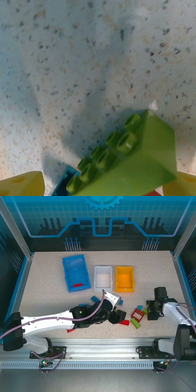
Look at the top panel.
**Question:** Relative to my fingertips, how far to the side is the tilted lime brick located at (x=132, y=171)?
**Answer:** right 12 mm

